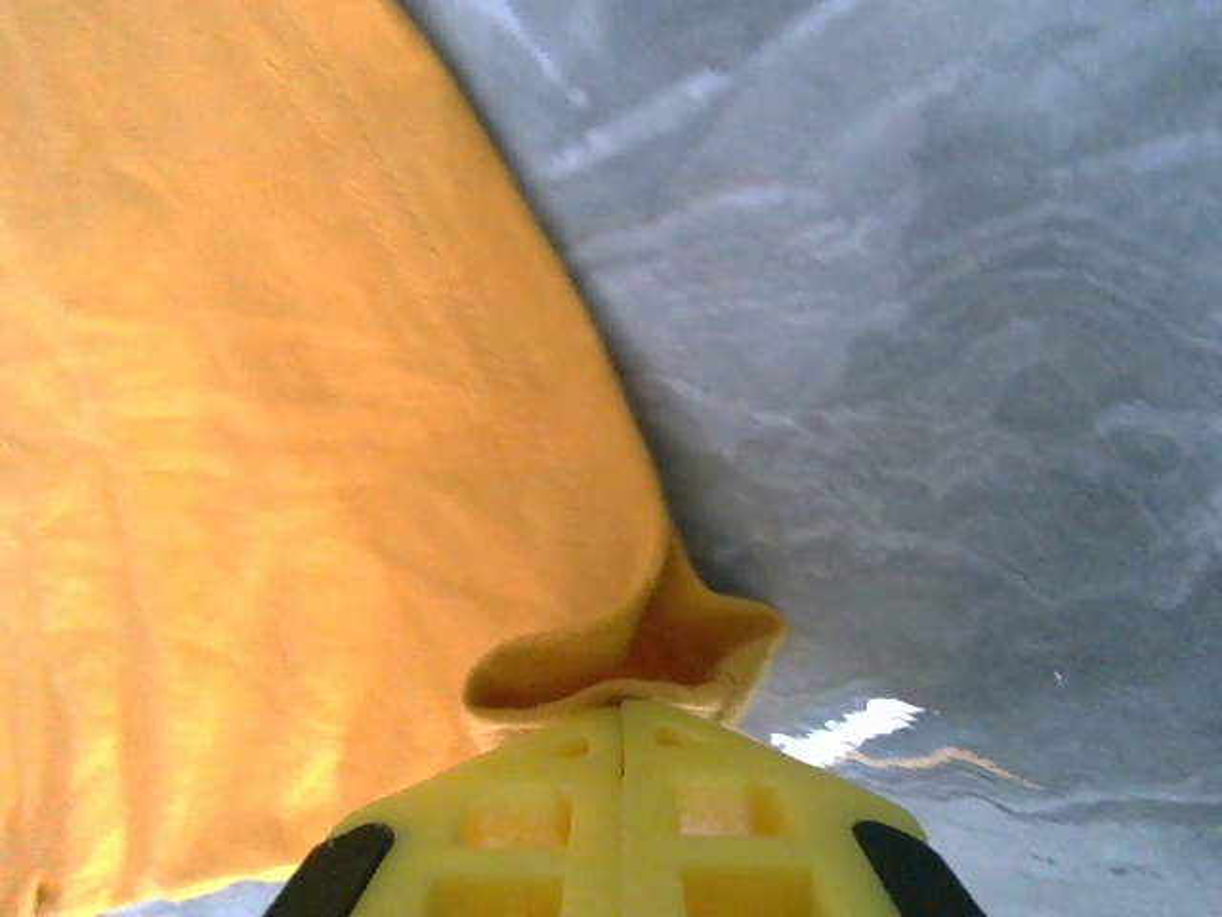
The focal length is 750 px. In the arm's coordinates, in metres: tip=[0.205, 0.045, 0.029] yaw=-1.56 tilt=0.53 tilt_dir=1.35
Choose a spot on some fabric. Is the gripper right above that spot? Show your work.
Fabric: at (337, 533)
Spot straight below the gripper: (649, 708)
Offset right in the image ≈ -0.064 m
Offset up in the image ≈ 0.011 m
Image right, in the arm's axes = (cos(yaw), sin(yaw)) = (cos(-1.56), sin(-1.56)) = (0.011, -1.000)
Image up, in the arm's axes = (-sin(yaw), cos(yaw)) = (1.000, 0.011)
Move = offset right · image right + offset up · image up = -0.064 · (0.011, -1.000) + 0.011 · (1.000, 0.011) = (0.010, 0.064) m
New position = tip + move = (0.205, 0.045) + (0.010, 0.064) = (0.215, 0.109) m
Length of the move = √(0.010² + 0.064²) = 0.065 m
Lined up (within 0.02 m)? 0.065 ≥ 0.02, so no
